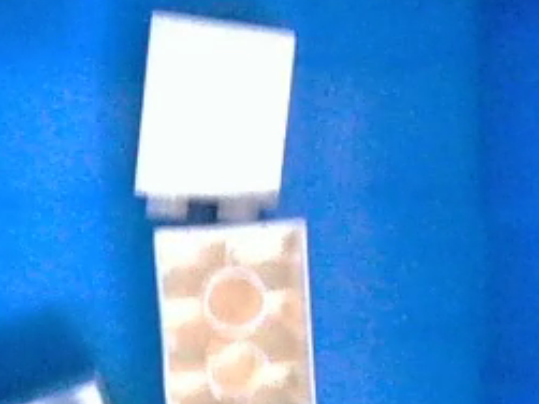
Q1. Do you know how wide the white lego at (217, 89) is in mm? Just the number.
A1. 31

Q2. Distance of the white lego at (217, 89) from the lens in mm? Just the number.
A2. 181

